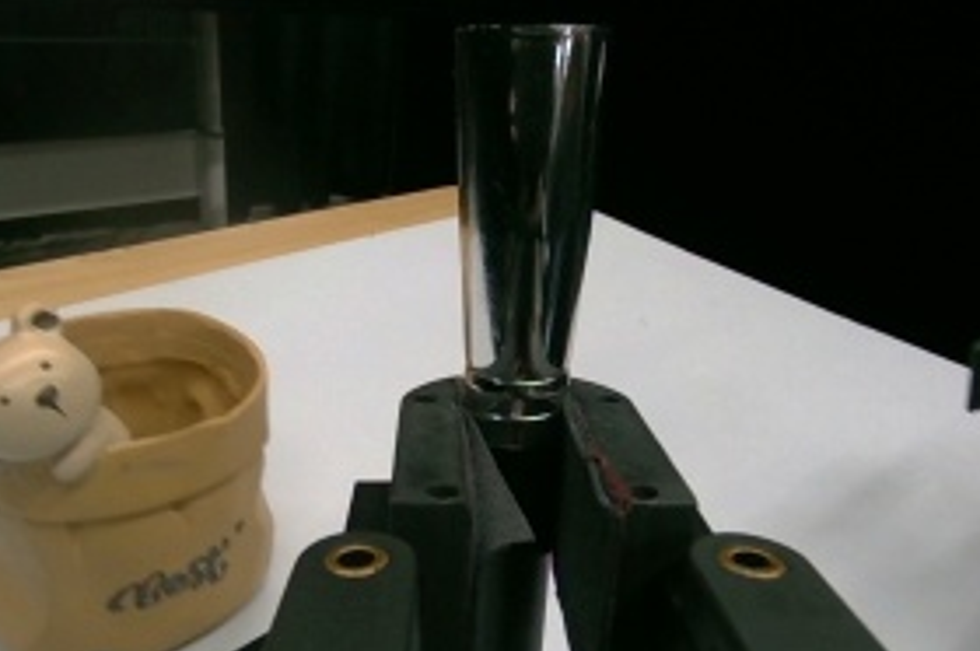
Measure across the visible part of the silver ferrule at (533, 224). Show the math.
Actual size ≈ 1.5 cm
Opposite edges: (460, 224), (589, 224)
Apparent size = 589 - 460 = 129 px
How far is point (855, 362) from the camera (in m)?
0.432
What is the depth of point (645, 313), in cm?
45.0
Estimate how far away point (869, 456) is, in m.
0.351
